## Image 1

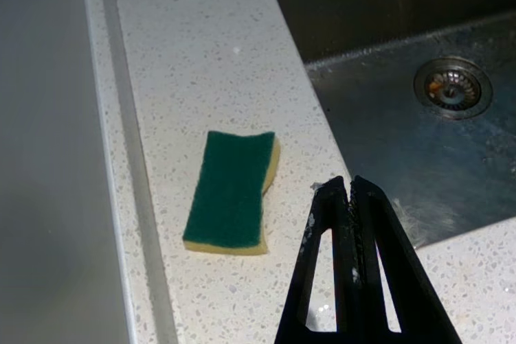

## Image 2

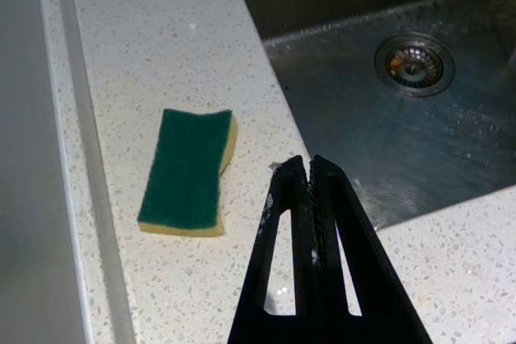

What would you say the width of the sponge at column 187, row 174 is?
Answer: about 5.9 cm
